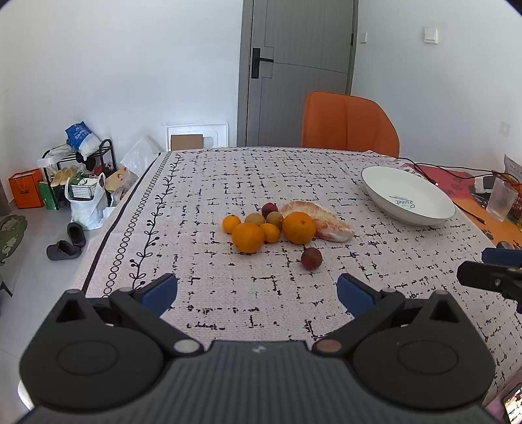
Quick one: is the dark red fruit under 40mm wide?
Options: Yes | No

Yes

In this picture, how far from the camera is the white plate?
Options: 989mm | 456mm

456mm

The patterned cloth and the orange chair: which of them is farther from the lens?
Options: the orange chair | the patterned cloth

the orange chair

